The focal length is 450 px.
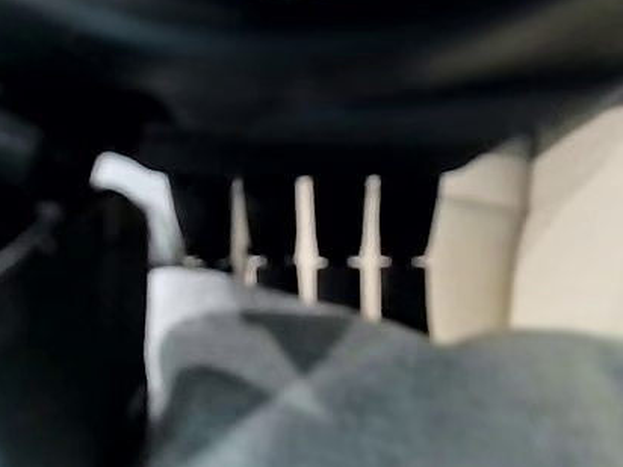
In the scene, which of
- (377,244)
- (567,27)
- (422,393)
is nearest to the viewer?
(567,27)

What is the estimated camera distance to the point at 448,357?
0.106 metres

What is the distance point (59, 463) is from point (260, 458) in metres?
0.041

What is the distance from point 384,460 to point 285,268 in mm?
60

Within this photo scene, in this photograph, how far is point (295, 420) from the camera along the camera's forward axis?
0.320ft

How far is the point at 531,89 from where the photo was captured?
64 millimetres

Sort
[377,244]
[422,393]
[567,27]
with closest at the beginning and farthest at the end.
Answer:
[567,27], [422,393], [377,244]

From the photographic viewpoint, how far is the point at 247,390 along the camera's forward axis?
0.328ft

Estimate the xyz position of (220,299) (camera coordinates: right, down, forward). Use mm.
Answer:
(-23, 17, 117)

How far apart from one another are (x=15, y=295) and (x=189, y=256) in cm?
6.6

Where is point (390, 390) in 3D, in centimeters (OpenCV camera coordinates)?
(1.8, 3.6, 9.9)

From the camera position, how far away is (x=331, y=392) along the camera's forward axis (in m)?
0.099

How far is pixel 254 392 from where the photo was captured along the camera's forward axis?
100 mm

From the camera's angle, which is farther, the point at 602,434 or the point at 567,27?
the point at 602,434

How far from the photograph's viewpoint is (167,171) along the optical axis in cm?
8.4

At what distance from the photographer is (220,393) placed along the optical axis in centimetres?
10.0

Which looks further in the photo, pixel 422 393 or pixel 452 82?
pixel 422 393

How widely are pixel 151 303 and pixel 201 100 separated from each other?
66mm

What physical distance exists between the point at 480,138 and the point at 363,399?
0.060 metres

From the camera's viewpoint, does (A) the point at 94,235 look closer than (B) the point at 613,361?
Yes

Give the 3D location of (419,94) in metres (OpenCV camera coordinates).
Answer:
(0.015, -0.019, 0.063)

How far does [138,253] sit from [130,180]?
0.217 meters

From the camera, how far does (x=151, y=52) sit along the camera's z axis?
2.16 inches
